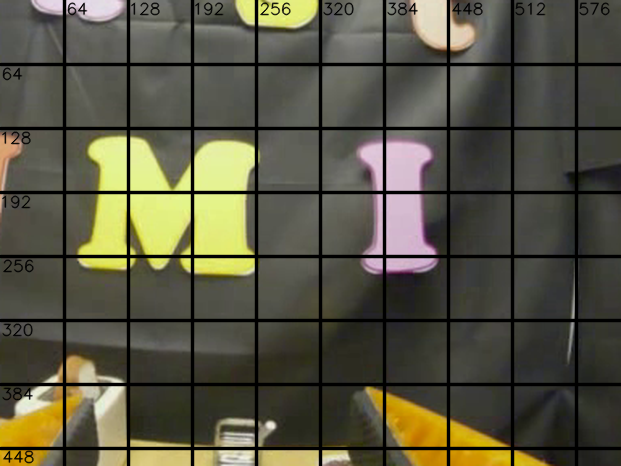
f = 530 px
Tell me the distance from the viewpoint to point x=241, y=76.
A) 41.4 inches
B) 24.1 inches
A

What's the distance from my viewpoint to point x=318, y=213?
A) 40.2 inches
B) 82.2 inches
A

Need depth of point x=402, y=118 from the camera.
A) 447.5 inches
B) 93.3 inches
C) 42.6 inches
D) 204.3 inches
C

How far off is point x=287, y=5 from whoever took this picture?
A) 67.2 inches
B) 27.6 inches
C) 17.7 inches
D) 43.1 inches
D

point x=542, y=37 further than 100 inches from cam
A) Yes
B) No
B

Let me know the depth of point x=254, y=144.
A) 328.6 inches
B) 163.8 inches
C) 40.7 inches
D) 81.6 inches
C

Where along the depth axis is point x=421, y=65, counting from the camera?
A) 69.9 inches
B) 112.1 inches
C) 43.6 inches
C

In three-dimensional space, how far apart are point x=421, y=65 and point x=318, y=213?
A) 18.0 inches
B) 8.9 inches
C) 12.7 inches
A

